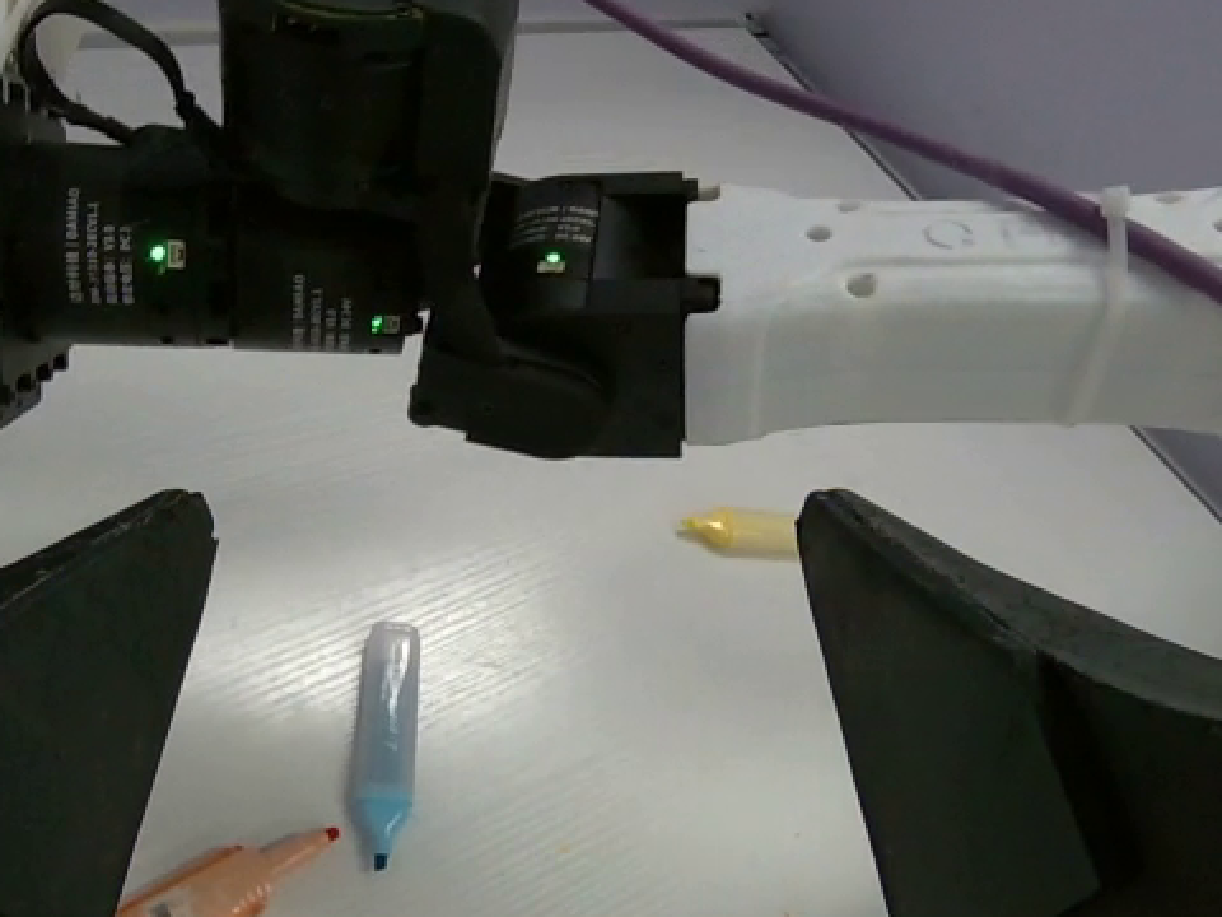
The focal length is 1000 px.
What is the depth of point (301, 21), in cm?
20.3
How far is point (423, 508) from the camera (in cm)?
49.9
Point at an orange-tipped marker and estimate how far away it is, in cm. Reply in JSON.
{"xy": [215, 895], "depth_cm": 35.4}
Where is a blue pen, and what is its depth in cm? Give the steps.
Position in the image: (385, 734)
Opposite edges: (379, 870), (391, 623)
Size in pixels = sqrt((391 - 379)**2 + (870 - 623)**2) = 247 px
Actual size ~ 10.2 cm
Depth = focal length * actual size / size in pixels = 1000 * 10.2 / 247 = 41.3 cm
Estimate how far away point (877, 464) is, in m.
0.63
